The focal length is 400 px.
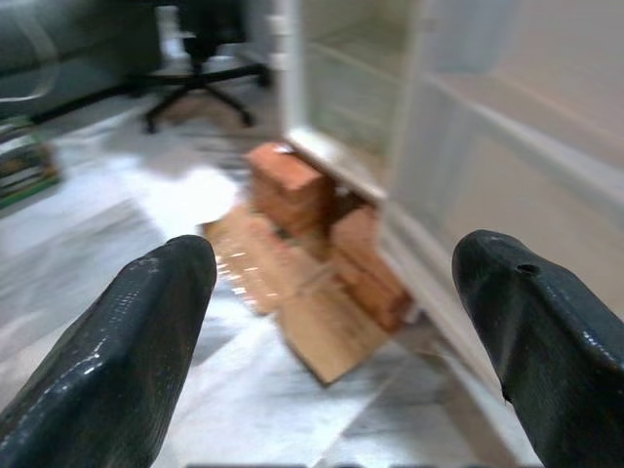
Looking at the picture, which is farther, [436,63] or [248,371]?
[248,371]

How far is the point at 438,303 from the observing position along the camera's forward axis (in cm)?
60.0

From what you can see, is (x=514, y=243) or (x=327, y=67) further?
(x=327, y=67)

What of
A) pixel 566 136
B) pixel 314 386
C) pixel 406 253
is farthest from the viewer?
pixel 314 386

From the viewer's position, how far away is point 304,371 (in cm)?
85.1

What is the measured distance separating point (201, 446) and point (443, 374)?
0.511 metres

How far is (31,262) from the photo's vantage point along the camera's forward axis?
1.060 meters

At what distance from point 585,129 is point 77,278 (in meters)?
1.101

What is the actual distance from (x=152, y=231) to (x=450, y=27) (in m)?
0.946

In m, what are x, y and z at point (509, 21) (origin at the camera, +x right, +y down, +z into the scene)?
(0.183, -0.200, 0.373)

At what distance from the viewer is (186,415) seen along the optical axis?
2.603ft

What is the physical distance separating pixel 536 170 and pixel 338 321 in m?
0.618

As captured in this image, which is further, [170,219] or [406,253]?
[170,219]

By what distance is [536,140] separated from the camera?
372mm

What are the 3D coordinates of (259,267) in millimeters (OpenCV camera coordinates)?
(-142, 87, 1023)

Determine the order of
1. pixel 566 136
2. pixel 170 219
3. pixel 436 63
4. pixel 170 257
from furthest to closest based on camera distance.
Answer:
1. pixel 170 219
2. pixel 436 63
3. pixel 566 136
4. pixel 170 257

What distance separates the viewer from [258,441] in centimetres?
76.2

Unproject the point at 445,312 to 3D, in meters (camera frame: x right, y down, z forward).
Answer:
(0.193, 0.117, 0.591)

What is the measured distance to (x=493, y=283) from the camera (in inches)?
3.30

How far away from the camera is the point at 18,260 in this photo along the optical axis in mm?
1067

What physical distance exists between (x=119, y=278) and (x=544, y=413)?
7.9 centimetres

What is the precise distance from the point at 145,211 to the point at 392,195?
2.764 feet

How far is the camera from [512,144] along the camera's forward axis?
0.392 metres
